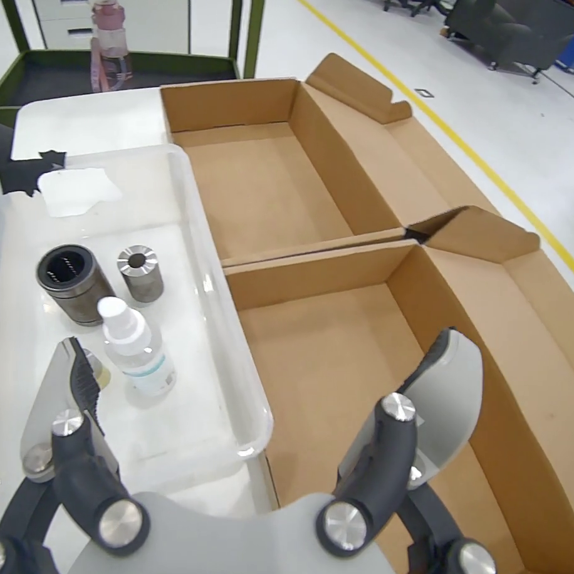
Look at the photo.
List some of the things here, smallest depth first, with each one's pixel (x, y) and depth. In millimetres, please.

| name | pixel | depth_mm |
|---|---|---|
| white plastic bottle | [136, 348] | 196 |
| dark metal cylinder | [73, 277] | 297 |
| silver metal cylinder | [138, 265] | 307 |
| cardboard box | [281, 167] | 445 |
| pink water bottle | [111, 69] | 774 |
| white drawer cabinet | [151, 26] | 1453 |

